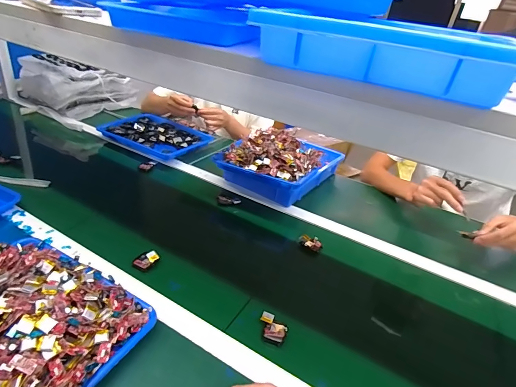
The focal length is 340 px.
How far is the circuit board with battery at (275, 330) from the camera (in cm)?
56.4
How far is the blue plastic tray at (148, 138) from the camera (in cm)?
118.1
